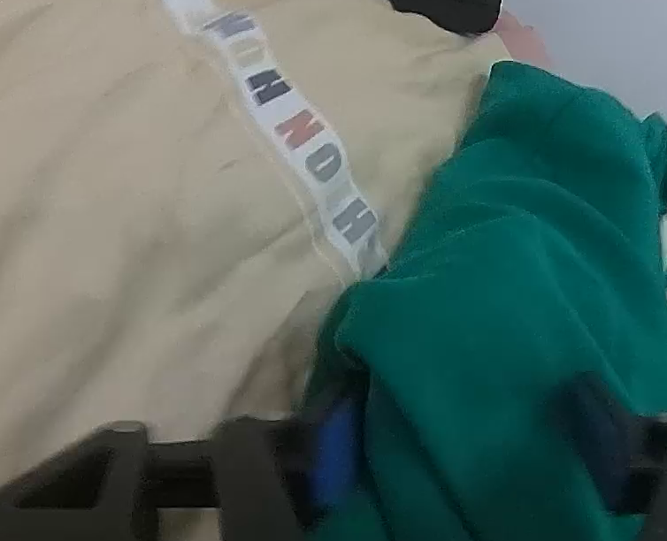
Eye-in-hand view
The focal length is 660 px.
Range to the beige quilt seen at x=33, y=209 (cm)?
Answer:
14.5 cm
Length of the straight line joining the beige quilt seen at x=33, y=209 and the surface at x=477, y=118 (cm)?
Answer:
23.3 cm
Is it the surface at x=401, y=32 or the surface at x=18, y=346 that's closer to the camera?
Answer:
the surface at x=18, y=346
